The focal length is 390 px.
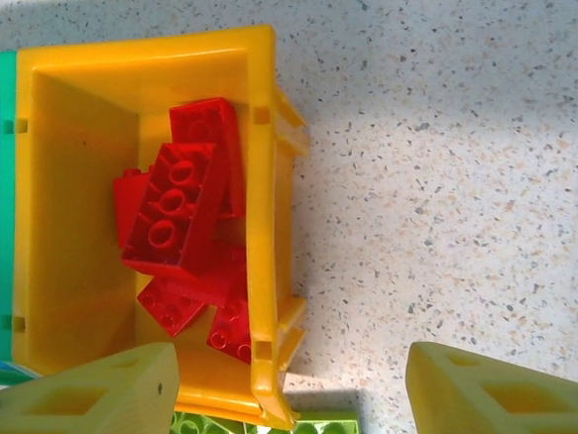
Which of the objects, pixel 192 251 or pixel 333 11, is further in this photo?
pixel 333 11

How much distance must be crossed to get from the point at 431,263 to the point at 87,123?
193mm

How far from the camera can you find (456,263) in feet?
0.660

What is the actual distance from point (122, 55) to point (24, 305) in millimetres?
117

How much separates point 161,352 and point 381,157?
16.1 centimetres

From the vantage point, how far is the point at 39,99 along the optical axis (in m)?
0.171

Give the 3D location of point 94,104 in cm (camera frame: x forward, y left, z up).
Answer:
(20.1, 10.2, 5.9)

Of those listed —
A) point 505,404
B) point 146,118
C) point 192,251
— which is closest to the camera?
point 505,404

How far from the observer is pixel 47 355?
17.5cm

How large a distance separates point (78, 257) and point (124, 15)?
0.161m

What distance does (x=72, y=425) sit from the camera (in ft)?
0.187

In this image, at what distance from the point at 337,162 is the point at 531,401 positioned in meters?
0.160

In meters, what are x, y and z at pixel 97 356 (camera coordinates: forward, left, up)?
(0.205, 0.102, -0.075)

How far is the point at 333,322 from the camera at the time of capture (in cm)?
21.7

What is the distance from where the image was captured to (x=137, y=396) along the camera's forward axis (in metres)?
0.069

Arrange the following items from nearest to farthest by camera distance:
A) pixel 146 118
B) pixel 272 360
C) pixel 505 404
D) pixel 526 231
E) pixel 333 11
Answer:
pixel 505 404
pixel 272 360
pixel 526 231
pixel 333 11
pixel 146 118

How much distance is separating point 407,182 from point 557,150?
0.072 m

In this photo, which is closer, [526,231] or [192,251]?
[192,251]

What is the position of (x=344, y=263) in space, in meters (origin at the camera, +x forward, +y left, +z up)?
(0.215, -0.031, -0.025)

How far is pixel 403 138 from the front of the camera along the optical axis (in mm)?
207

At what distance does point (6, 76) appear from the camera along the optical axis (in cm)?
17.4

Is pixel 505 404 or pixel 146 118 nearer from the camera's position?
pixel 505 404

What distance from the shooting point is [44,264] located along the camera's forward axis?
17.4 cm
